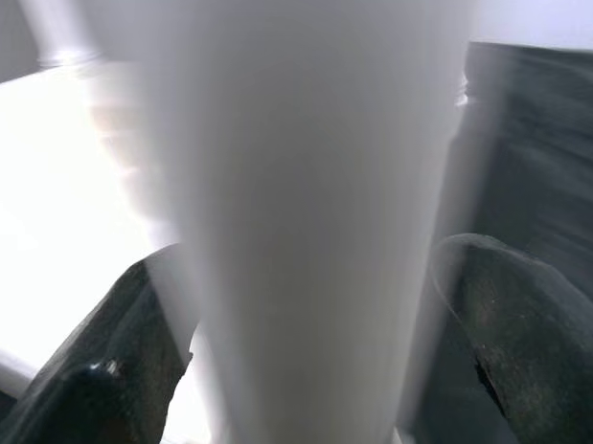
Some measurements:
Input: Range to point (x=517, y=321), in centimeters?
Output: 7.1 cm
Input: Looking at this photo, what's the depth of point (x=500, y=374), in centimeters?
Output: 7.6 cm
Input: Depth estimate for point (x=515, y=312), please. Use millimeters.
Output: 72 mm
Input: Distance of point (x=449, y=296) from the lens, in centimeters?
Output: 9.3 cm
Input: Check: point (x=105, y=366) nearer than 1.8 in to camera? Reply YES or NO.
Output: NO
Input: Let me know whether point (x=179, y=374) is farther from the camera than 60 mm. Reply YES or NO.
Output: YES
